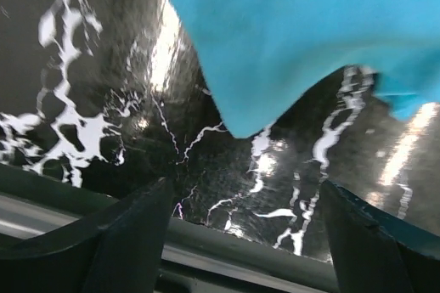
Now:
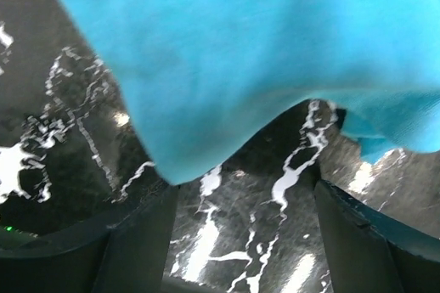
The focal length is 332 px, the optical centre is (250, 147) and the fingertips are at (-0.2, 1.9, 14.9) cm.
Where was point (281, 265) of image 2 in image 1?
[322, 222]
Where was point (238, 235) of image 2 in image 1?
[283, 193]
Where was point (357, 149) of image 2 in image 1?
[388, 110]
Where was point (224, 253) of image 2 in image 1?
[271, 210]
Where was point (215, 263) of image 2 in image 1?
[263, 220]
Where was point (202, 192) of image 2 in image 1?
[253, 153]
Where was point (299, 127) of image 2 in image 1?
[336, 92]
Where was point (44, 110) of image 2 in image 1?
[123, 84]
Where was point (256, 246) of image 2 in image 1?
[300, 203]
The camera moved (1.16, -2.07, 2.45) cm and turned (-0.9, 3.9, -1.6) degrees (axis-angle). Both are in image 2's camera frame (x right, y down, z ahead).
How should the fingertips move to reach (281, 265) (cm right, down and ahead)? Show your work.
Same point in image 1: (322, 222)
Lens distortion: small
Corrected for the turn = (322, 222) rotated by (0.9, -3.9, 1.6) degrees = (296, 217)
Disparity in y = 217 − 265 = -48 px
Pixels from centre = 217 − 147 = 70 px
Depth = (focal length × move down − pixels from centre × move ahead) ÷ disparity = (332 × (-2.07) − 70 × 2.45) ÷ (-48) = (-687.24 − 171.5) ÷ (-48) = -858.74 ÷ (-48) = 17.9 cm
Right of the camera = (x − centre x) × depth ÷ focal length = (281 − 250) × 17.9 ÷ 332 = 1.7 cm
Down from the camera = (y − centre y) × depth ÷ focal length = (265 − 147) × 17.9 ÷ 332 = 6.4 cm
Offset = (right, down, depth) − fingertips = (1.7, 6.4, 17.9) − (-0.2, 1.9, 14.9) = (1.9, 4.5, 3.0) cm
Between the fingers? no
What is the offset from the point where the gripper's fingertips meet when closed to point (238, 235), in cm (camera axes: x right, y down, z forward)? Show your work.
Same point in image 1: (283, 193)
Lens distortion: small
Corrected for the turn = (283, 193) rotated by (0.9, -3.9, 1.6) degrees = (259, 188)
Disparity in y = 188 − 235 = -47 px
Pixels from centre = 188 − 147 = 41 px
Depth = (focal length × move down − pixels from centre × move ahead) ÷ disparity = (332 × (-2.07) − 41 × 2.45) ÷ (-47) = (-687.24 − 100.45) ÷ (-47) = -787.69 ÷ (-47) = 16.8 cm
Right of the camera = (x − centre x) × depth ÷ focal length = (238 − 250) × 16.8 ÷ 332 = -0.6 cm
Down from the camera = (y − centre y) × depth ÷ focal length = (235 − 147) × 16.8 ÷ 332 = 4.5 cm
Offset = (right, down, depth) − fingertips = (-0.6, 4.5, 16.8) − (-0.2, 1.9, 14.9) = (-0.4, 2.6, 1.9) cm
Between the fingers? no
